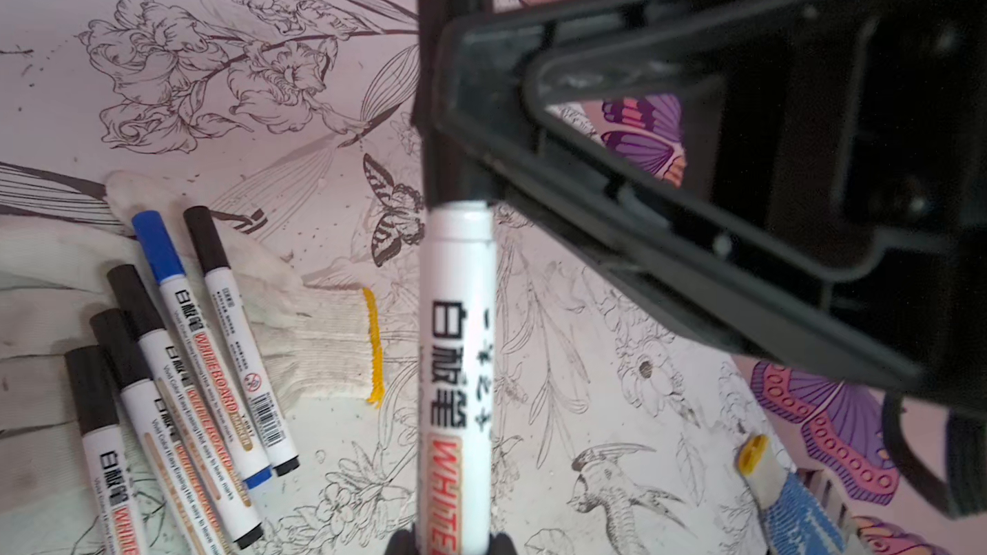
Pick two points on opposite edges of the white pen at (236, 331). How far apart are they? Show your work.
True span: about 13.7 cm
Edge pixels: (192, 206), (287, 472)
Apparent span = sqrt((287 - 192)^2 + (472 - 206)^2) = 282 px
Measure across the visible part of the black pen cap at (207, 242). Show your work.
True span: about 3.4 cm
Edge pixels: (194, 205), (216, 268)
Apparent span = sqrt((216 - 194)^2 + (268 - 205)^2) = 67 px
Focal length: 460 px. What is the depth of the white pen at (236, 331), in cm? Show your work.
Distance from the camera = focal length * true span / apparent span = 460 * 13.7 / 282 = 22.3 cm
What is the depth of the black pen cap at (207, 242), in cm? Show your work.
Distance from the camera = focal length * true span / apparent span = 460 * 3.4 / 67 = 23.3 cm
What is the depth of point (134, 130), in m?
0.269
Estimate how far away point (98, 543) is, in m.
0.195
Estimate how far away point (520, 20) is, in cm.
6.9
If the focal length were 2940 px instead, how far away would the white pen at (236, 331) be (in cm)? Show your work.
Distance from the camera = focal length * true span / apparent span = 2940 * 13.7 / 282 = 142.8 cm
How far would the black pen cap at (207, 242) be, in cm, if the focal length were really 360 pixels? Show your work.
Distance from the camera = focal length * true span / apparent span = 360 * 3.4 / 67 = 18.3 cm
